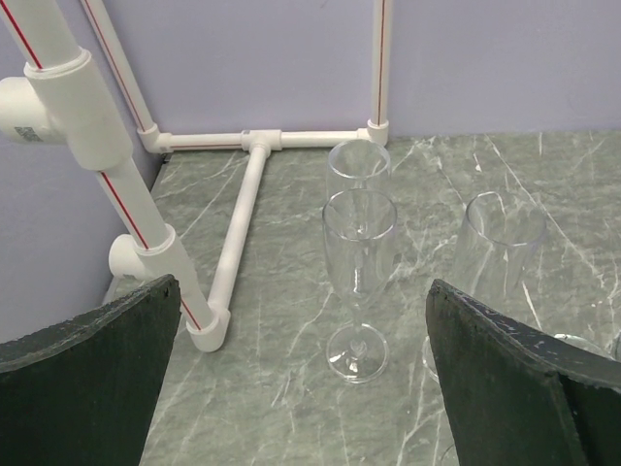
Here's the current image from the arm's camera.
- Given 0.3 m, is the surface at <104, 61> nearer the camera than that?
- no
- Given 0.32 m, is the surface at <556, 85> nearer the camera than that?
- no
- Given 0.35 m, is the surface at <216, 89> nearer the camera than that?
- no
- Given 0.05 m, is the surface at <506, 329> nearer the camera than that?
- no
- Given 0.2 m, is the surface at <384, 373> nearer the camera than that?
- no
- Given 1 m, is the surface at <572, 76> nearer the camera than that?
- yes
